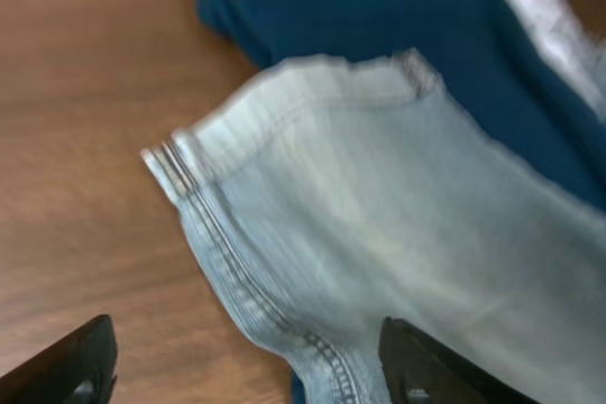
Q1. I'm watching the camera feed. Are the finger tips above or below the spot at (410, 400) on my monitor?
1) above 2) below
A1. 1)

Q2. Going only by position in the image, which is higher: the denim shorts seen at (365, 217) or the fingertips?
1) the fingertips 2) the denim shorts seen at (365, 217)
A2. 2)

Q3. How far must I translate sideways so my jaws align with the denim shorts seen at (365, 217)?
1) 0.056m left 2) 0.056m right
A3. 2)

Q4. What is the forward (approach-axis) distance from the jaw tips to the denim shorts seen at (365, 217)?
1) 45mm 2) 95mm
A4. 2)

